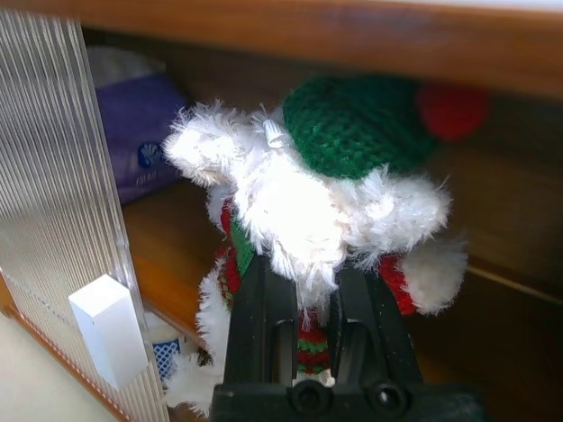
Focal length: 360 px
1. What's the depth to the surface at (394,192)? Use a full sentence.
The estimated depth of the surface at (394,192) from the camera is 85 millimetres.
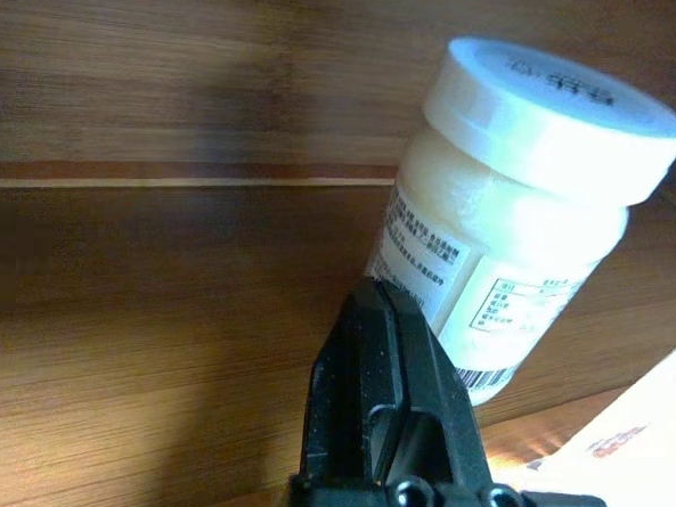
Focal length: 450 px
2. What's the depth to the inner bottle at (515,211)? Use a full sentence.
The estimated depth of the inner bottle at (515,211) from the camera is 100 millimetres.
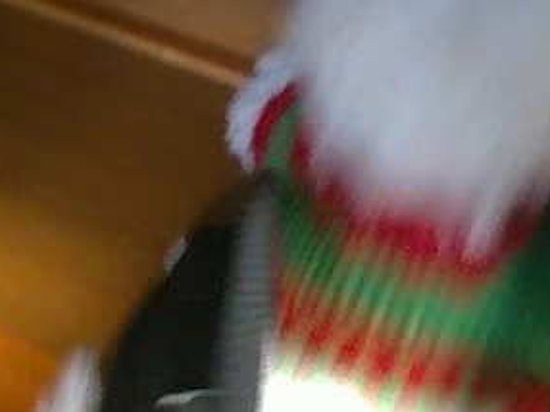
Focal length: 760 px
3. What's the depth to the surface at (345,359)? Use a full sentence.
The estimated depth of the surface at (345,359) from the camera is 112 millimetres.
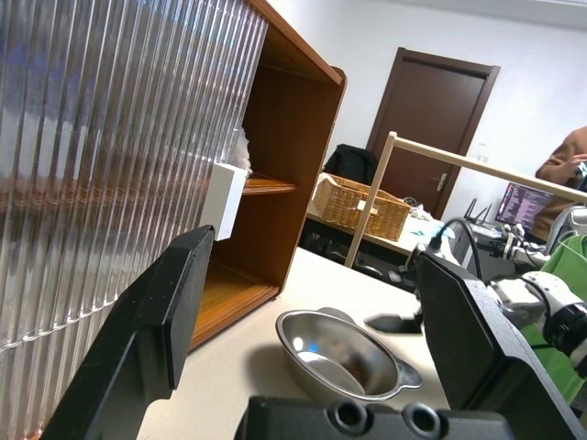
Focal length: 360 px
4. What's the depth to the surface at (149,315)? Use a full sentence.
The estimated depth of the surface at (149,315) from the camera is 72 millimetres.
